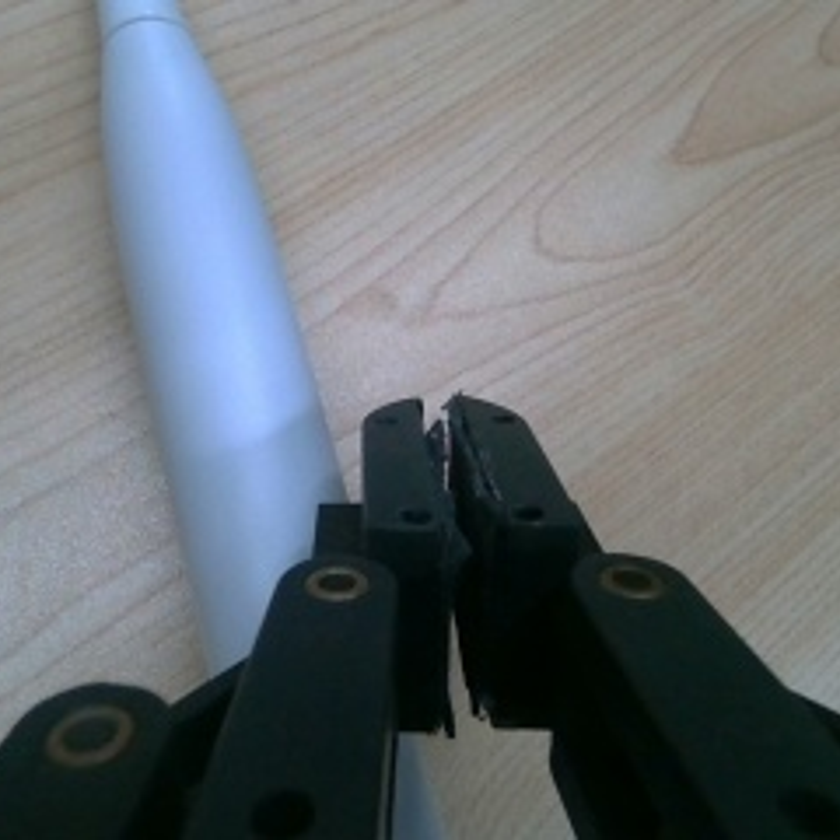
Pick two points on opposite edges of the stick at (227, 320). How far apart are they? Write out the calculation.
Real span ≈ 2.4 cm
Opposite edges: (140, 339), (290, 307)
Span in pixels = √((290 − 140)² + (339 − 307)²) = 153 px
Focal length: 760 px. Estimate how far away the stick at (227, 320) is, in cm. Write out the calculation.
Distance from the camera = focal length × real span ÷ span in pixels = 760 × 2.4 ÷ 153 = 11.9 cm
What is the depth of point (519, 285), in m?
0.145
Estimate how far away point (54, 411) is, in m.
0.122
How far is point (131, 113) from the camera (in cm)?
12.5
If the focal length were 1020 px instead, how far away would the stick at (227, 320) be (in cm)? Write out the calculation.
Distance from the camera = focal length × real span ÷ span in pixels = 1020 × 2.4 ÷ 153 = 16.0 cm
